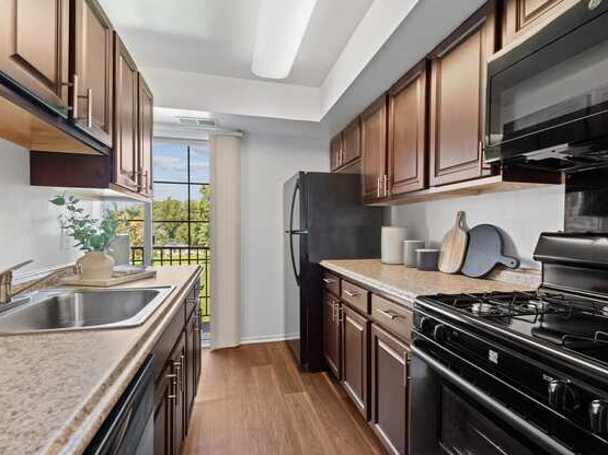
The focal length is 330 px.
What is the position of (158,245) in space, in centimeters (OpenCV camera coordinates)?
(-150, 19, 344)

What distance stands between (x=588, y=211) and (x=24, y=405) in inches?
68.0

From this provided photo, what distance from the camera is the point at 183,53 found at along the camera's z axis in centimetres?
239

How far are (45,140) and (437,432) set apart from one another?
194 cm

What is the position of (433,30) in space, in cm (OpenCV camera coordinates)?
(63, -96, 159)

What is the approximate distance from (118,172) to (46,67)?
0.68 m

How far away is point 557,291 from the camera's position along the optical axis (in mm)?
1282

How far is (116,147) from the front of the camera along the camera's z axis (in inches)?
63.8

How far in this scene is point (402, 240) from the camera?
2.39m

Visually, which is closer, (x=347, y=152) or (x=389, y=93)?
(x=389, y=93)

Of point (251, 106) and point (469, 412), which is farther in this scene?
point (251, 106)

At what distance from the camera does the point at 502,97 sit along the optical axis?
1215mm

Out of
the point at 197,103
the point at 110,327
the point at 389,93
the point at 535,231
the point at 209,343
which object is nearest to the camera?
the point at 110,327

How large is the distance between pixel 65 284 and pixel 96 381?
1259mm

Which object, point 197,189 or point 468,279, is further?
point 197,189

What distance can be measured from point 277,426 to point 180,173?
250cm

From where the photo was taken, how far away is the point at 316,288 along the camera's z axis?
2667mm

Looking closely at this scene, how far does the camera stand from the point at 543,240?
1370mm

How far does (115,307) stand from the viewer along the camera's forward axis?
1.52 m

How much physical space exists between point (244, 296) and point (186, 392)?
1.68 m

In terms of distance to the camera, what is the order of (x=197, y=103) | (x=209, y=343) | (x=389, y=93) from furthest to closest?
(x=209, y=343) → (x=197, y=103) → (x=389, y=93)

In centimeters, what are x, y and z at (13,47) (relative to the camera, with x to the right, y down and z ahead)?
(-75, -47, 87)

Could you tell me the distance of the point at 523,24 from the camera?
124 cm
